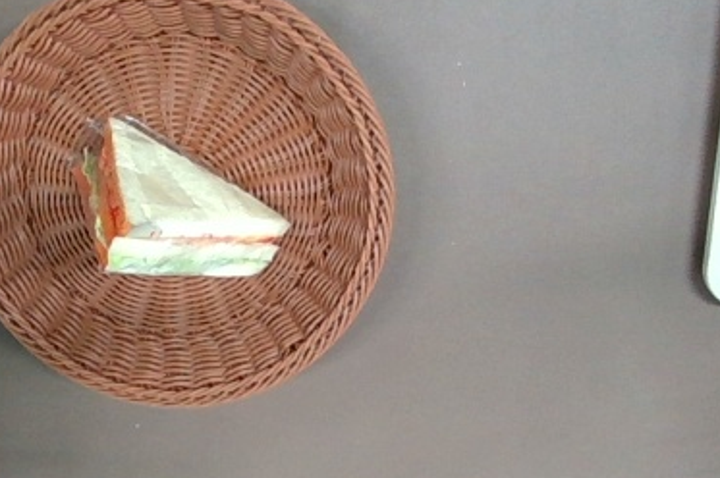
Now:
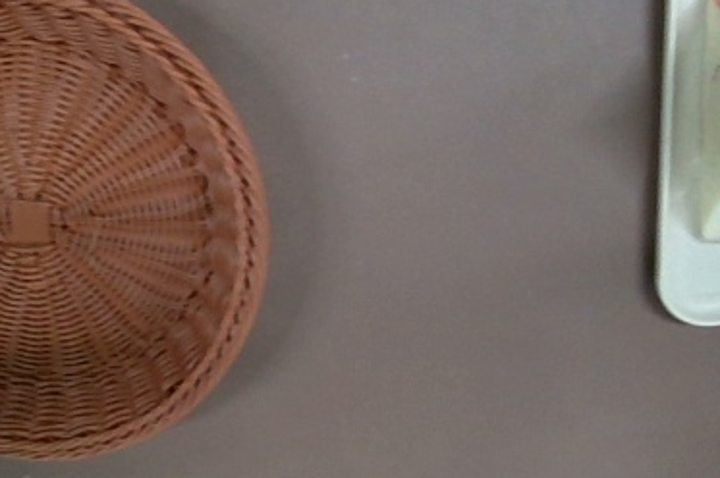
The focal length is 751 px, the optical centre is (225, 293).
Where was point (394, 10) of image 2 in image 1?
[504, 27]
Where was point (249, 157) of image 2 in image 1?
[385, 147]
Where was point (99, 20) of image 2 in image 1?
[266, 21]
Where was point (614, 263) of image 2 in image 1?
[669, 252]
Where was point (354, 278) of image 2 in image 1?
[447, 256]
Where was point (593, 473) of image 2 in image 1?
[635, 433]
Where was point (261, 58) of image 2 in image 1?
[386, 62]
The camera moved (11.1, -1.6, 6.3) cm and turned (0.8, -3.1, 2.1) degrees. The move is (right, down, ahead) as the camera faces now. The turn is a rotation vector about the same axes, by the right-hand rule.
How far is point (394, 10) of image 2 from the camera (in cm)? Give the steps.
Match in image 1: (504, 27)
Lens distortion: small
Without the rotation = (504, 27) rotated by (-0.8, 3.1, -2.1) degrees = (540, 22)
Disparity in x = 540 - 394 = 146 px
Pixels from centre = 540 - 225 = 315 px
Depth = (focal length · move right - pixels from centre · move ahead) / disparity = (751 · 11.1 - 315 · 6.3) / 146 = (8336.1 - 1984.5) / 146 = 6351.6 / 146 = 43.5 cm
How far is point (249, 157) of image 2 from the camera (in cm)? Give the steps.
Match in image 1: (385, 147)
Lens distortion: small
Without the rotation = (385, 147) rotated by (-0.8, 3.1, -2.1) degrees = (422, 149)
Disparity in x = 422 - 249 = 173 px
Pixels from centre = 422 - 225 = 197 px
Depth = (focal length · move right - pixels from centre · move ahead) / disparity = (751 · 11.1 - 197 · 6.3) / 173 = (8336.1 - 1241.1) / 173 = 7095 / 173 = 41.0 cm
